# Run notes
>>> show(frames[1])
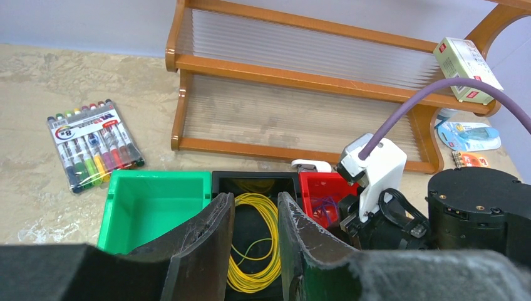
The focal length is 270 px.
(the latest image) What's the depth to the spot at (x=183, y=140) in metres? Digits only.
0.430

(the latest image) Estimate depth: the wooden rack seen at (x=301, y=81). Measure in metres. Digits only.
0.365

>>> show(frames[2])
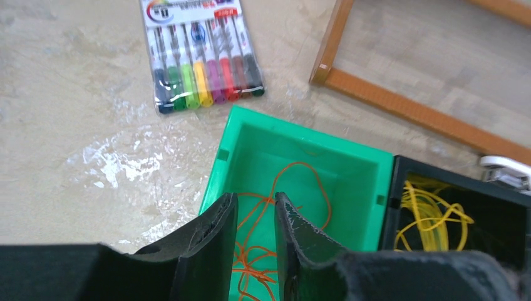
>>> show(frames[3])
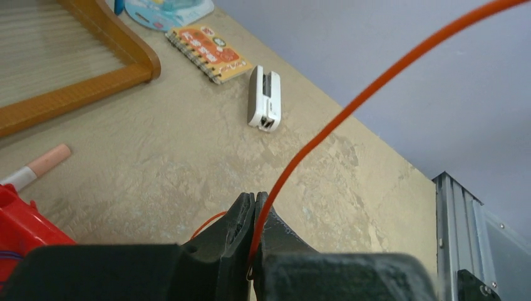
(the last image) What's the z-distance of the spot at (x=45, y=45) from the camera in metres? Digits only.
0.277

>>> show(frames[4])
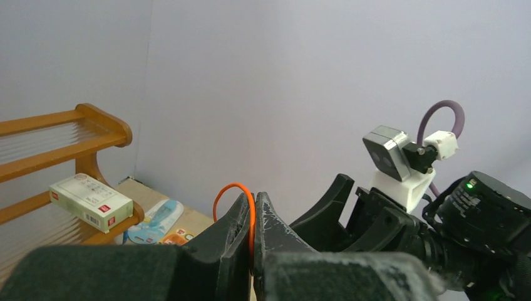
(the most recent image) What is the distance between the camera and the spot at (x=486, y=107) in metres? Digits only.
0.502

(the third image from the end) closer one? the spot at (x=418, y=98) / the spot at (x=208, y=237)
spot at (x=208, y=237)

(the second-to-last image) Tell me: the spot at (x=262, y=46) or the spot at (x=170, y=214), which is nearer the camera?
spot at (x=170, y=214)

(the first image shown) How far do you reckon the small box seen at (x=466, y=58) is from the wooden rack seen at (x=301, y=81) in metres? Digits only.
0.271

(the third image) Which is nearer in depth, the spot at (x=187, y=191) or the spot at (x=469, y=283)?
spot at (x=187, y=191)

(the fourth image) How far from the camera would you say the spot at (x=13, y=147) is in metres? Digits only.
0.322

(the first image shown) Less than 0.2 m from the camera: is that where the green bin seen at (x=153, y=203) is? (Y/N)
N

